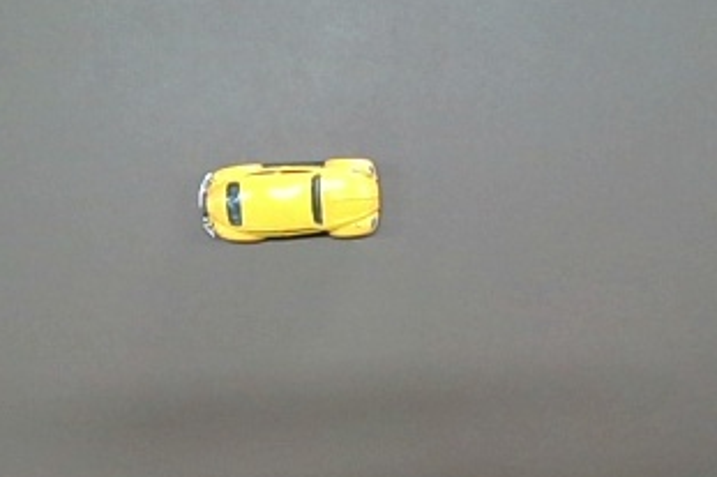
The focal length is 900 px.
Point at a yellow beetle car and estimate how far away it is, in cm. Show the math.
Position in the image: (254, 201)
Opposite edges: (199, 201), (379, 197)
Size in the image = sqrt((379 - 199)^2 + (201 - 197)^2) = 180 px
Actual size ≈ 11.0 cm
Depth = focal length * actual size / size in the image = 900 * 11.0 / 180 = 55.0 cm
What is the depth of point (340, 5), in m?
0.540
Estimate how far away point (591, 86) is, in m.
0.547
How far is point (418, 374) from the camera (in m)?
0.579
